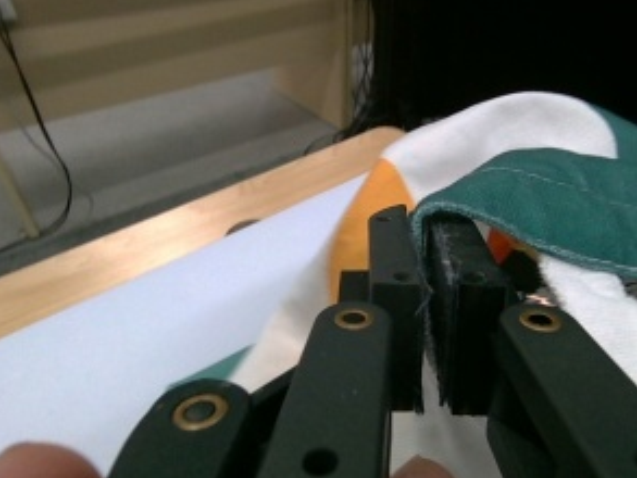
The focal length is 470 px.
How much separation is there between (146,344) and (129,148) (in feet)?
5.88

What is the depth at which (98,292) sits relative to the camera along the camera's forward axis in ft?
1.30

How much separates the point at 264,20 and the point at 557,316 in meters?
1.68

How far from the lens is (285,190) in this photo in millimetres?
499

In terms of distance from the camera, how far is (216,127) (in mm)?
2068

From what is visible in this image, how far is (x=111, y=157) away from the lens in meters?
1.90

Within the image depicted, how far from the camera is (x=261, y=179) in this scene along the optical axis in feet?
1.70

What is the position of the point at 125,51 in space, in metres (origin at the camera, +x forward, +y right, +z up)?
(1.376, -0.535, 0.525)

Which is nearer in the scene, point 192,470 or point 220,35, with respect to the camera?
point 192,470

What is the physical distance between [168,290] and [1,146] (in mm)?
1320

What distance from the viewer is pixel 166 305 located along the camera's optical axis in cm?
35.8

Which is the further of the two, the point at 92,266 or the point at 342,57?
the point at 342,57

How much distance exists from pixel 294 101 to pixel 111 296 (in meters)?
1.99

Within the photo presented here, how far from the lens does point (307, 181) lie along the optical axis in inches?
20.15

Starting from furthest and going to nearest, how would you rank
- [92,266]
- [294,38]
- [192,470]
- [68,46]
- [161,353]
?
[294,38], [68,46], [92,266], [161,353], [192,470]

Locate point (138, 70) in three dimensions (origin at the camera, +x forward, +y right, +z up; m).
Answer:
(1.427, -0.518, 0.489)

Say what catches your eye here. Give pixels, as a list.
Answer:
- tote bag [581, 196]

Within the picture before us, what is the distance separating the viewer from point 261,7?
1.54 metres
